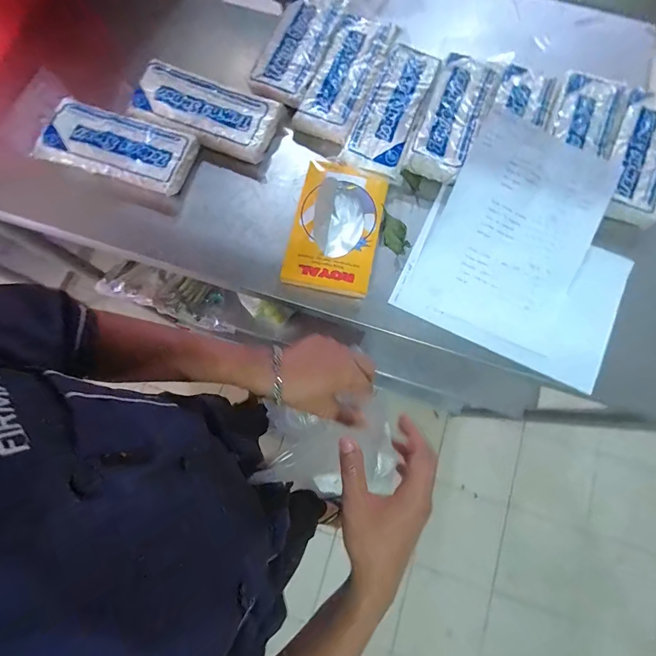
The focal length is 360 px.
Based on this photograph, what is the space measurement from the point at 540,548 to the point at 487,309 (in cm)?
142.5

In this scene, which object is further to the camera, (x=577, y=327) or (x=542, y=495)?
(x=542, y=495)

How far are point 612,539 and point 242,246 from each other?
64.86 inches

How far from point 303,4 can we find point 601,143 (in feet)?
1.65

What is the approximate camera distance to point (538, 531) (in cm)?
145.2

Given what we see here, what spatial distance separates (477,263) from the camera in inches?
20.46

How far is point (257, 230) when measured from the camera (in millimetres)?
532

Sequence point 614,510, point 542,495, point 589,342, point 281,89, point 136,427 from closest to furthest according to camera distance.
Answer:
1. point 136,427
2. point 589,342
3. point 281,89
4. point 614,510
5. point 542,495

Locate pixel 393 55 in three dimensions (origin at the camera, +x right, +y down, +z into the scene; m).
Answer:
(0.101, -0.416, 0.551)

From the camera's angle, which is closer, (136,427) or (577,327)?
(136,427)

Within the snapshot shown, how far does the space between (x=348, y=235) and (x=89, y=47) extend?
0.71 meters

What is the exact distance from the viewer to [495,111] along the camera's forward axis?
1.743 feet

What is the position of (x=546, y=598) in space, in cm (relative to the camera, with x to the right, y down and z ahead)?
(81.4, 100.6, 134.3)

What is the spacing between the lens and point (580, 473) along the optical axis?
142.9 cm

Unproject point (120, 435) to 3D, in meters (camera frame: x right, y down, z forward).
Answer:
(-0.145, 0.075, 0.252)

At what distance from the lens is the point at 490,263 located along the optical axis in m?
0.52

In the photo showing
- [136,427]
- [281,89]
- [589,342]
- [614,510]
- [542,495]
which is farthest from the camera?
[542,495]

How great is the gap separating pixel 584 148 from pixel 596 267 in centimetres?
17.6

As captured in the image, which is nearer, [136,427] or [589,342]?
[136,427]

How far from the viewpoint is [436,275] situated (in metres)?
0.52

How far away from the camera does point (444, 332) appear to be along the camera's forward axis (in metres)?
0.51

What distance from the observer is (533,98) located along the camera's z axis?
0.54 meters

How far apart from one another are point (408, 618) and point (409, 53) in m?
1.63
